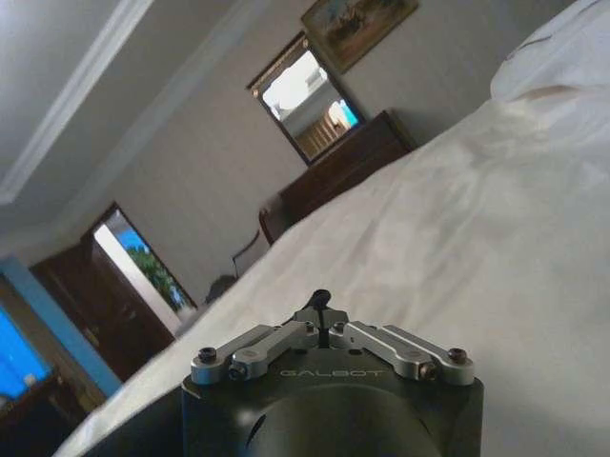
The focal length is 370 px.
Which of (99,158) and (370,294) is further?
(99,158)

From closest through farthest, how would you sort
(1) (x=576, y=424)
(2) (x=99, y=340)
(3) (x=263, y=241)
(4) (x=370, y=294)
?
1. (1) (x=576, y=424)
2. (4) (x=370, y=294)
3. (3) (x=263, y=241)
4. (2) (x=99, y=340)

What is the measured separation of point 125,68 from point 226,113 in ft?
3.271

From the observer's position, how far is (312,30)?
324.5 cm

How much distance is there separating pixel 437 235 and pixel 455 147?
350 millimetres

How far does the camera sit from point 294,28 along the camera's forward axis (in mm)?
3287

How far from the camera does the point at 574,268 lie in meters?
0.206

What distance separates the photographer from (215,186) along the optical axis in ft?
13.335

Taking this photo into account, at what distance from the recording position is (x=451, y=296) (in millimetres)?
267

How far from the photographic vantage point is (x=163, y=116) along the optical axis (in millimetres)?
3992

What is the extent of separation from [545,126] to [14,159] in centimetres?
406.6

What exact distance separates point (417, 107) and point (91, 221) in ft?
13.824

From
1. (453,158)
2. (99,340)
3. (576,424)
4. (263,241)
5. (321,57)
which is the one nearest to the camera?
(576,424)

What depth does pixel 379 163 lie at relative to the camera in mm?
2939

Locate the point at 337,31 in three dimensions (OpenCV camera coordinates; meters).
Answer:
(0.320, -1.719, 3.182)

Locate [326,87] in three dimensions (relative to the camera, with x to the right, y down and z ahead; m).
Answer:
(0.232, -1.301, 3.341)

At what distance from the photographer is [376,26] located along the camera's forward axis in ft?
10.085

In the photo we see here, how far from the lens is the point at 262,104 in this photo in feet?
11.705

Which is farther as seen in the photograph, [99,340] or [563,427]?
[99,340]

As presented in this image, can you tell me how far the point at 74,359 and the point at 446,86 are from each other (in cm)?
492.1

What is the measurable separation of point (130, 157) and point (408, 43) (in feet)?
10.507

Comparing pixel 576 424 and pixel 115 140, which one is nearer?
pixel 576 424

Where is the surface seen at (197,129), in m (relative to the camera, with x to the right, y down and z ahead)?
(-1.084, -1.073, 3.920)
